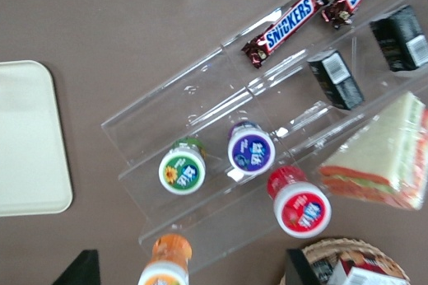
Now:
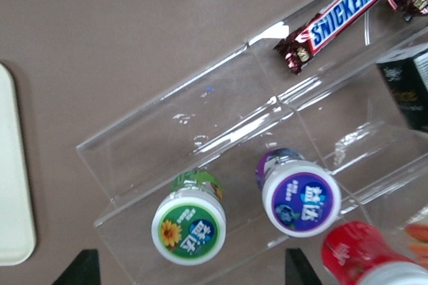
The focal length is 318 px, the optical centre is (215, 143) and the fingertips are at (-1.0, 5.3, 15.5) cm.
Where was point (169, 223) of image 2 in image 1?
[170, 168]
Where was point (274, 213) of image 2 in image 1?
[234, 160]
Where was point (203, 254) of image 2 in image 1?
[191, 186]
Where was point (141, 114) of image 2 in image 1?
[148, 100]
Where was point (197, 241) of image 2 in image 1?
[187, 179]
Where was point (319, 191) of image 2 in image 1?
[261, 146]
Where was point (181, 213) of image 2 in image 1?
[176, 162]
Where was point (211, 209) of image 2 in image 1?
[195, 159]
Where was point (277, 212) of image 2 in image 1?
[236, 160]
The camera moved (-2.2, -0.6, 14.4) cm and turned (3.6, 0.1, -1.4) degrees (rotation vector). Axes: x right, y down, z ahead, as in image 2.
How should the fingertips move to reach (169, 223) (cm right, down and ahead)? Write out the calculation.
Match in image 1: (170, 168)
Lens distortion: small
Without the rotation = (170, 168) rotated by (-3.6, -0.1, 1.4) degrees = (168, 187)
Shift in y = 187 − 223 = -36 px
Pixels from centre = 187 − 143 = 44 px
Depth = (focal length × move down − pixels from centre × move ahead) / shift = (318 × (-0.6) − 44 × 14.4) / (-36) = (-190.8 − 633.6) / (-36) = -824.4 / (-36) = 22.9 cm
Right of the camera = (x − centre x) × depth / focal length = (169 − 215) × 22.9 / 318 = -3.3 cm
Down from the camera = (y − centre y) × depth / focal length = (223 − 143) × 22.9 / 318 = 5.8 cm
Offset = (right, down, depth) − fingertips = (-3.3, 5.8, 22.9) − (-1.0, 5.3, 15.5) = (-2.3, 0.5, 7.4) cm
Between the fingers? no
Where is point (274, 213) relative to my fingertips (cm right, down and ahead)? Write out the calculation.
Match in image 1: (234, 160)
Lens distortion: small
Without the rotation = (234, 160) rotated by (-3.6, -0.1, 1.4) degrees = (233, 181)
Shift in x = 233 − 274 = -41 px
Pixels from centre = 233 − 215 = 18 px
Depth = (focal length × move right − pixels from centre × move ahead) / shift = (318 × (-2.2) − 18 × 14.4) / (-41) = (-699.6 − 259.2) / (-41) = -958.8 / (-41) = 23.4 cm
Right of the camera = (x − centre x) × depth / focal length = (274 − 215) × 23.4 / 318 = 4.3 cm
Down from the camera = (y − centre y) × depth / focal length = (213 − 143) × 23.4 / 318 = 5.2 cm
Offset = (right, down, depth) − fingertips = (4.3, 5.2, 23.4) − (-1.0, 5.3, 15.5) = (5.3, -0.1, 7.9) cm
Between the fingers? no
